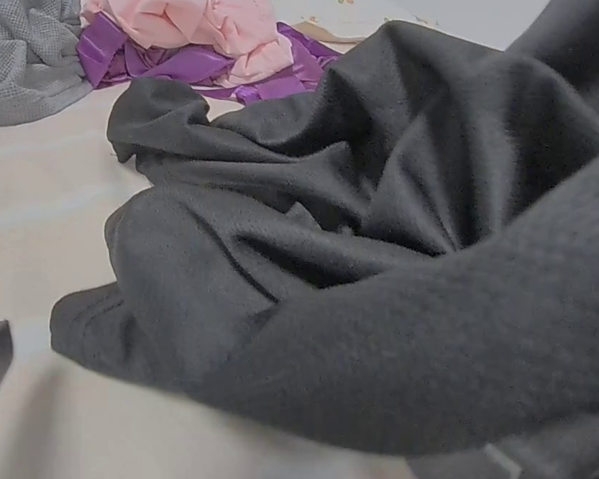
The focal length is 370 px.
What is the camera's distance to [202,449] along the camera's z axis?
0.100m

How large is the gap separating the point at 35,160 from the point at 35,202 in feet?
0.166

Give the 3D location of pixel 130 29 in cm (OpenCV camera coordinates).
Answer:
(-15.5, -20.0, 29.4)

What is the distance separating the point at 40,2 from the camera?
0.764 ft

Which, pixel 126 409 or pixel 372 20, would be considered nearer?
pixel 126 409

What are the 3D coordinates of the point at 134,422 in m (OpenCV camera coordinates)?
(-0.044, 0.056, 0.100)

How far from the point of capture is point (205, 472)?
96 mm

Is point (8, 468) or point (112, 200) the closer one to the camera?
point (8, 468)

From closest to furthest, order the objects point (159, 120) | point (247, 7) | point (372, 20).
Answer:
point (159, 120) < point (247, 7) < point (372, 20)

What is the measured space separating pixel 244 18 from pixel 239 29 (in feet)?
0.043

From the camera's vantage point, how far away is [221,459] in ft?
0.327

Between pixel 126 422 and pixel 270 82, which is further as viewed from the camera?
pixel 270 82

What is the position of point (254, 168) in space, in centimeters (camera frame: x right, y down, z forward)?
(-1.8, -2.9, 15.1)

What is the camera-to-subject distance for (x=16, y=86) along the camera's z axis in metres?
0.206

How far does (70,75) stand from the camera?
0.913 ft

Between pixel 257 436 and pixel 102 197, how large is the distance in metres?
0.137

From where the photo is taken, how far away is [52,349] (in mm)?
106

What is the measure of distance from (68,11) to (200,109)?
0.789 feet

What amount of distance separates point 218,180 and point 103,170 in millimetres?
91

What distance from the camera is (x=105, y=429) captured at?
9.5cm

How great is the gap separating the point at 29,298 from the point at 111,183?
0.290 ft

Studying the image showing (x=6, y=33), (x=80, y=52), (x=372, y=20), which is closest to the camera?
(x=6, y=33)

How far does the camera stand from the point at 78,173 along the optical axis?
186 millimetres
